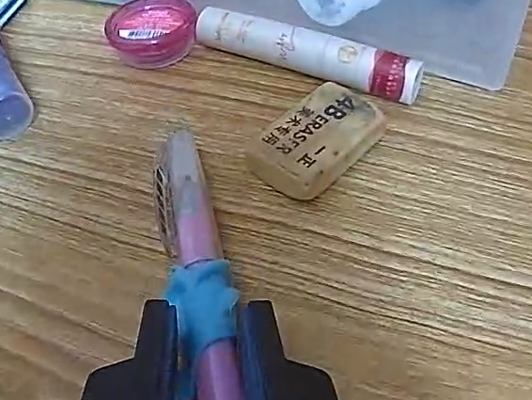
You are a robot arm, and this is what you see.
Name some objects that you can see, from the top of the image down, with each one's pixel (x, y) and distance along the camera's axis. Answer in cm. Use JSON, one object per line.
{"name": "white lip balm tube", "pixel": [371, 71], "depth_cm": 18.0}
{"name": "beige eraser", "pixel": [302, 152], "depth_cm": 16.0}

